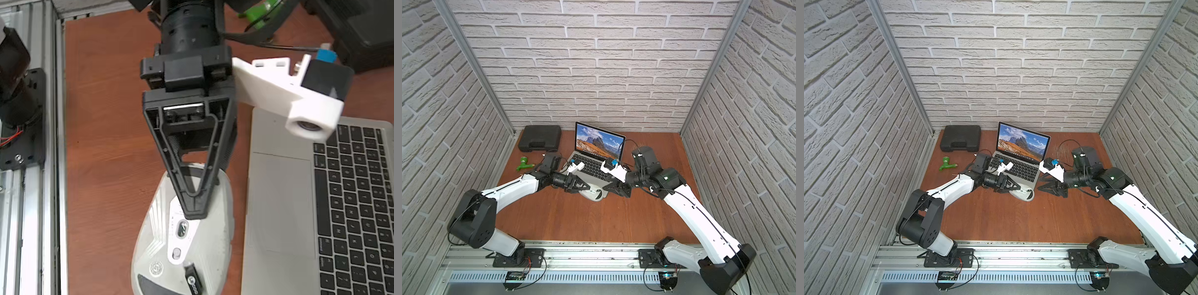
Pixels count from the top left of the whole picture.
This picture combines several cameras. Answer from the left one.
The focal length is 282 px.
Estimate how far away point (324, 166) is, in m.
0.407
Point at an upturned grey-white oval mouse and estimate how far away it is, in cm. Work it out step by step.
Position in the image: (205, 251)
Endpoints: (137, 237), (230, 256)
Size in the image = sqrt((230 - 137)^2 + (256 - 237)^2) = 95 px
Real size ≈ 6.4 cm
Depth = focal length * real size / size in the image = 282 * 6.4 / 95 = 19.0 cm
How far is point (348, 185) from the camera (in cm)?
39.2
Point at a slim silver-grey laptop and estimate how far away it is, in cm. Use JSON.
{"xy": [362, 224], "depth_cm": 36.7}
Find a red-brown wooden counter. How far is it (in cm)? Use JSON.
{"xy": [116, 138], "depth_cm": 45.7}
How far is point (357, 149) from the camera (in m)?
0.416
